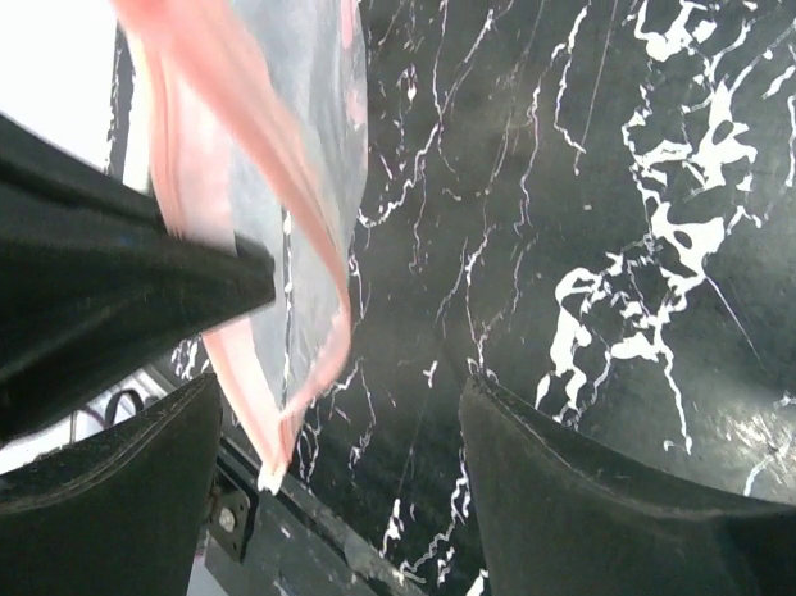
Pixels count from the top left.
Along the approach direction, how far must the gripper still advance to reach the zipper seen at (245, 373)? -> 0.022 meters
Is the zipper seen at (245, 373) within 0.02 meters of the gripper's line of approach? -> No
